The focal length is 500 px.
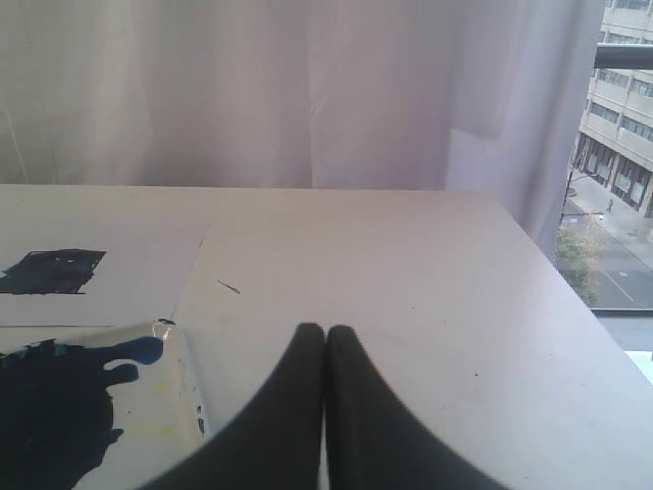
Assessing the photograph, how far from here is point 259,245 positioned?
1.951 ft

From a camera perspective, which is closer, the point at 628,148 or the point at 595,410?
the point at 595,410

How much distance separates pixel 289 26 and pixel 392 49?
0.489 feet

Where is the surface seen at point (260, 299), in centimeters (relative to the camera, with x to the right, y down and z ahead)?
(-6.4, 7.5, 49.4)

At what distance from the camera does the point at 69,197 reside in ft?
2.349

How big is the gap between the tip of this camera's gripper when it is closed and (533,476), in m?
0.270

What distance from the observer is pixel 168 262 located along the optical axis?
0.556 metres

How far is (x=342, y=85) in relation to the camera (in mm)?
742

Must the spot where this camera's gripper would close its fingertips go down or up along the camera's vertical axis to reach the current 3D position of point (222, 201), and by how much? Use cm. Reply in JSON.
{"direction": "up", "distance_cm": 6.3}

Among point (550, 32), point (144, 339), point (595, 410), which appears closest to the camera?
point (595, 410)

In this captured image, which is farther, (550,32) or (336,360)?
(550,32)

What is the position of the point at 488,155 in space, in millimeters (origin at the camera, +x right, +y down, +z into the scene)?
(258, -108, 801)

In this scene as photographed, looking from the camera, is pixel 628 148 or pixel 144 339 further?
pixel 628 148

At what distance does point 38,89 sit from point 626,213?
7.838ft

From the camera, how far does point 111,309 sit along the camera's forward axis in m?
0.477

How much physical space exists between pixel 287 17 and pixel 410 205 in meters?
0.310

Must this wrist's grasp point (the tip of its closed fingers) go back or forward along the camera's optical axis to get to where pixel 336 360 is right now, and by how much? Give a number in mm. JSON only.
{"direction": "back", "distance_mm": 33}

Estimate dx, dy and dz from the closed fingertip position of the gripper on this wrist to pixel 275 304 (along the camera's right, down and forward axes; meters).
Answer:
(-0.047, 0.046, 0.365)

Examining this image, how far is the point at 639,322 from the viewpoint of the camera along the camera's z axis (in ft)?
5.258

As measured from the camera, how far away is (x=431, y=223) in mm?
654

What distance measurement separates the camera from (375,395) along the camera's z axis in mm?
76

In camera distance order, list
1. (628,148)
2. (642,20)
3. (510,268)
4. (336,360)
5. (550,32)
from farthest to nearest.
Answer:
(628,148), (642,20), (550,32), (510,268), (336,360)

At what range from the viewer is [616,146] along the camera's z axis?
2132 mm

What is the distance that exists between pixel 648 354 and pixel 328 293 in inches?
50.57

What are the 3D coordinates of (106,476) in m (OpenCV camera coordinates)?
(-0.137, 0.158, 0.318)

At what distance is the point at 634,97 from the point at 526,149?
1.376m

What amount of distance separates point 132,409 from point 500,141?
646 mm
